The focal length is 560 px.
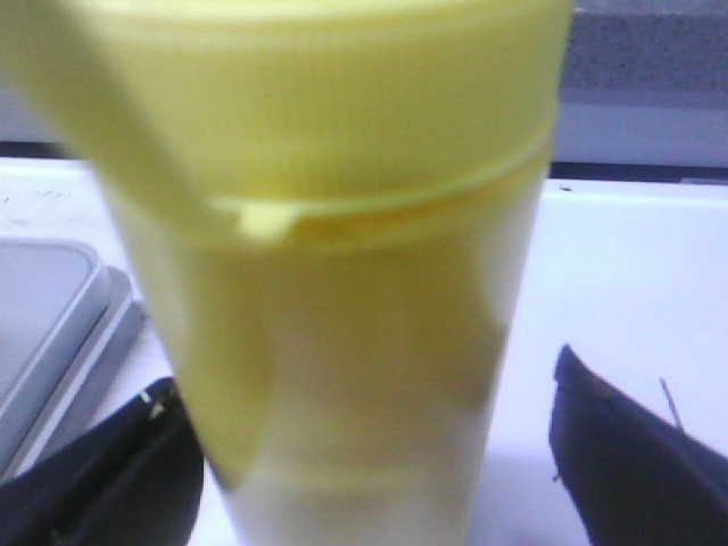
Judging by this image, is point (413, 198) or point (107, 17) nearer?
point (413, 198)

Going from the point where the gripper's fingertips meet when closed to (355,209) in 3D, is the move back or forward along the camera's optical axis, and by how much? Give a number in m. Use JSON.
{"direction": "forward", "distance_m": 0.029}

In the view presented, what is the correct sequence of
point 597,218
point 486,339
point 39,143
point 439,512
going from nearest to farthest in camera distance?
1. point 439,512
2. point 486,339
3. point 597,218
4. point 39,143

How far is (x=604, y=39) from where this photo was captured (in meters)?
0.272

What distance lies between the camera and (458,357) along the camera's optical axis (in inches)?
5.35

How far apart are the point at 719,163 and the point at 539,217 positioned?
0.115 meters

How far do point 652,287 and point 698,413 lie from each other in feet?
0.230

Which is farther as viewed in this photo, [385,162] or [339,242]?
[385,162]

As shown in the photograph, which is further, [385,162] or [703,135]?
[703,135]

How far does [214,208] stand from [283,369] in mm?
55

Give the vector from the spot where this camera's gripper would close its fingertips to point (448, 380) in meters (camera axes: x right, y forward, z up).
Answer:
(0.017, 0.010, 0.005)

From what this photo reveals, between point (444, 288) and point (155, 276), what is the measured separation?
70mm

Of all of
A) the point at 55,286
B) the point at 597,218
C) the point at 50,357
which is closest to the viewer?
the point at 50,357

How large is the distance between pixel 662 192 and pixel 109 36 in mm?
288

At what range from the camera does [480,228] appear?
0.661ft

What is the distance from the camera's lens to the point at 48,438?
183 mm

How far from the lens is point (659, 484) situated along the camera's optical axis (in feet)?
0.252

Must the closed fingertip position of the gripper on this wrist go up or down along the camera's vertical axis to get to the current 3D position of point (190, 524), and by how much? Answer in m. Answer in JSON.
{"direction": "down", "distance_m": 0.022}

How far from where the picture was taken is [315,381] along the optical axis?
0.097m

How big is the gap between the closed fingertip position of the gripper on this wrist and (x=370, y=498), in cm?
1.6

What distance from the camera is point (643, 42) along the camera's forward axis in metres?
0.271

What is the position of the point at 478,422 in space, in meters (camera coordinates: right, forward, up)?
(0.031, 0.146, -0.042)

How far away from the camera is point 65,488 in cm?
7.4

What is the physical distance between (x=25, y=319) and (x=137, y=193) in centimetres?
6.5

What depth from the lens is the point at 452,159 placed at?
0.216 m

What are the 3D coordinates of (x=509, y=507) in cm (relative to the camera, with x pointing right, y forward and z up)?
(4.7, 17.8, -7.8)

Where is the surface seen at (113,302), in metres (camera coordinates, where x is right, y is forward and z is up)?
(-0.099, 0.226, -0.017)
